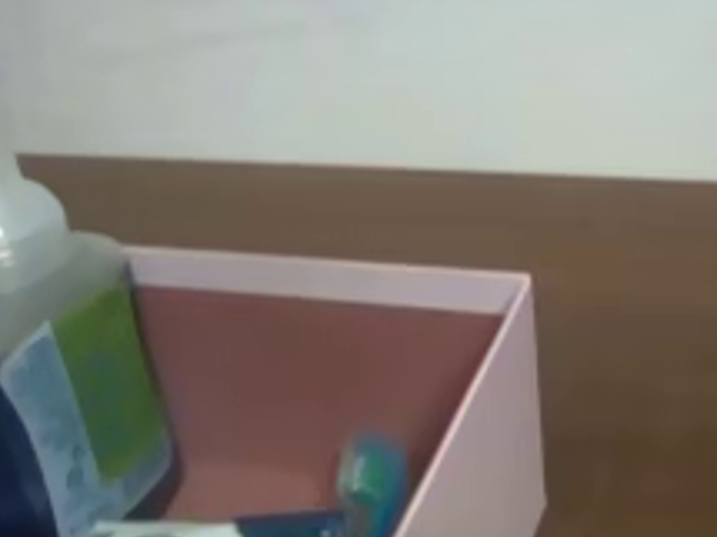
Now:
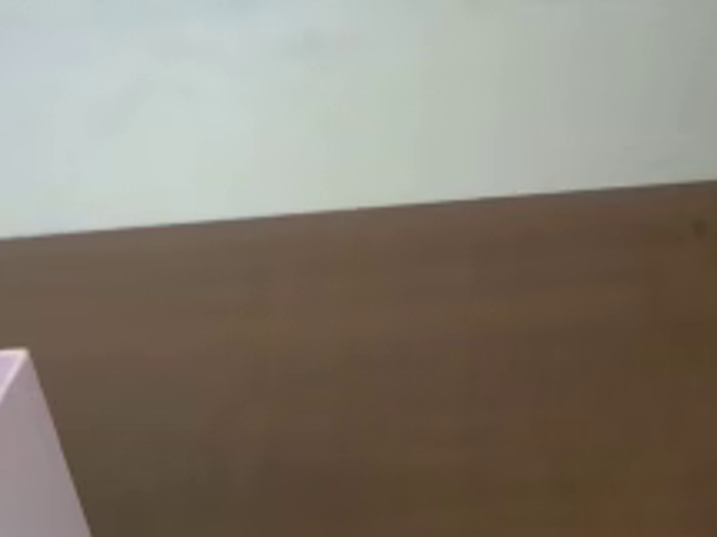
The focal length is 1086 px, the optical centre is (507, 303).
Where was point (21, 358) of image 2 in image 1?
[526, 283]
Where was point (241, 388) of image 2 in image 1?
[667, 346]
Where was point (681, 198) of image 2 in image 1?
out of view
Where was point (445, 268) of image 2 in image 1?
out of view
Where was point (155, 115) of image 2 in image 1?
[600, 70]
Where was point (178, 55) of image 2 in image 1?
[634, 14]
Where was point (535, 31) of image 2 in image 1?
out of view
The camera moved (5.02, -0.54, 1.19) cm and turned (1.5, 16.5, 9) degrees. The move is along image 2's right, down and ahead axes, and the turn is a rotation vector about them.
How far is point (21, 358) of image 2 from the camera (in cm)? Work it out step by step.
Same point in image 1: (526, 283)
Lens distortion: small
Corrected for the turn = (526, 283) rotated by (-1.5, -16.5, -9) degrees = (206, 334)
Disparity in x = 206 - 21 = 185 px
Pixels from centre = 206 - 507 = -301 px
Depth = (focal length * move right - pixels from centre * move ahead) / disparity = (1086 * 5.02 - (-301) * 1.19) / 185 = (5451.72 - (-358.19)) / 185 = 5809.91 / 185 = 31.4 cm
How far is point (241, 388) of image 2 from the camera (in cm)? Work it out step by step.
Same point in image 1: (667, 346)
Lens distortion: small
Corrected for the turn = (667, 346) rotated by (-1.5, -16.5, -9) degrees = (360, 374)
Disparity in x = 360 - 241 = 119 px
Pixels from centre = 360 - 507 = -147 px
Depth = (focal length * move right - pixels from centre * move ahead) / disparity = (1086 * 5.02 - (-147) * 1.19) / 119 = (5451.72 - (-174.93)) / 119 = 5626.65 / 119 = 47.3 cm
